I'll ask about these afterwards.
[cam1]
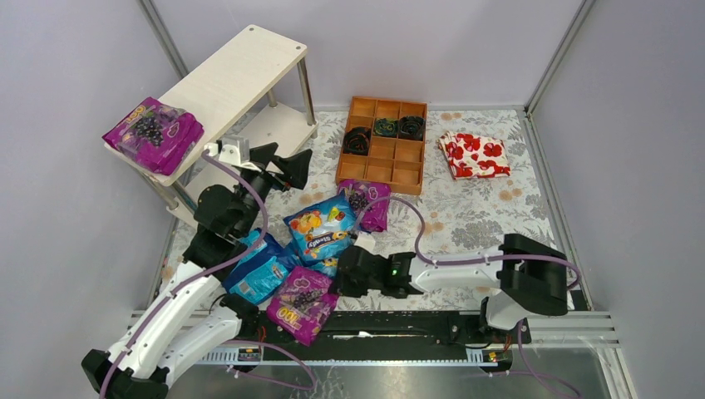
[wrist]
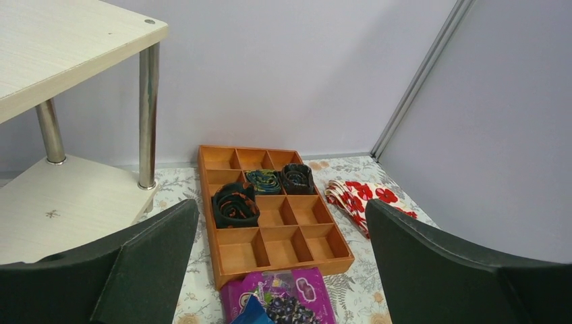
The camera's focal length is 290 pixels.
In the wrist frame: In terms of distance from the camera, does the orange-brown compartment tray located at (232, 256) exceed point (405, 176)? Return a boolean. False
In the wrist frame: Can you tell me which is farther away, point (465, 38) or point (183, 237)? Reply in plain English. Measured from the camera, the farther of point (465, 38) and point (183, 237) is point (465, 38).
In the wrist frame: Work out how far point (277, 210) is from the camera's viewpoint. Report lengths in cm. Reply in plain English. In camera coordinates, point (277, 210) has a depth of 65.4 centimeters.
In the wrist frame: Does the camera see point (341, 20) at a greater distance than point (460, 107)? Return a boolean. False
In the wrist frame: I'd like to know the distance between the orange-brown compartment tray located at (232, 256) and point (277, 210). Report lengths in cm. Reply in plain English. The distance from the orange-brown compartment tray located at (232, 256) to point (277, 210) is 16.1 centimeters.
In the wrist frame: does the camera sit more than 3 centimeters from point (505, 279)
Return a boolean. True
